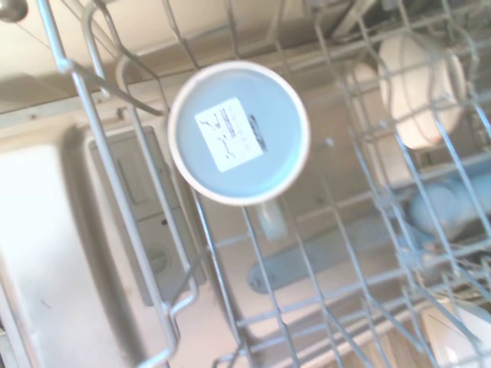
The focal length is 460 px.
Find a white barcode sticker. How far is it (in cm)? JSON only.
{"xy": [225, 128], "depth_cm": 25.6}
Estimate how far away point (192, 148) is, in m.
0.26
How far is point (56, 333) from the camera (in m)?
0.49
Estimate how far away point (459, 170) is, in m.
0.35
